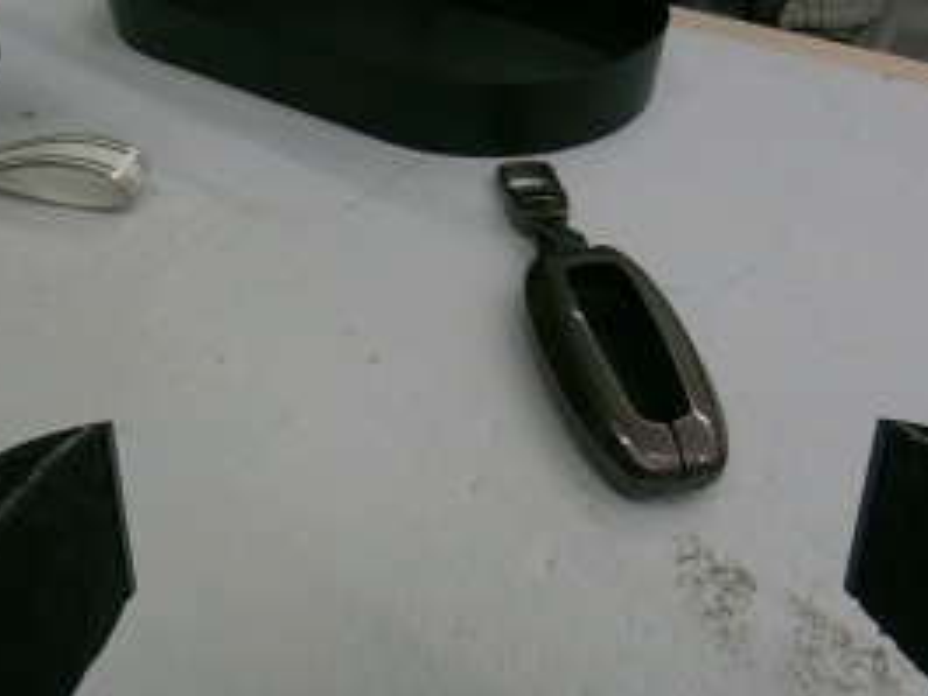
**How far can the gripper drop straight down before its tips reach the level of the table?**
I'd estimate 6.2 centimetres.

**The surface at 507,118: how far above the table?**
It's 1.5 centimetres up.

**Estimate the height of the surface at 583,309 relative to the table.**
Its height is 1.6 centimetres.

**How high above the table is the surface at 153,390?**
It's 0.0 centimetres up.

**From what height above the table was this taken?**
The camera is at 14.9 centimetres.

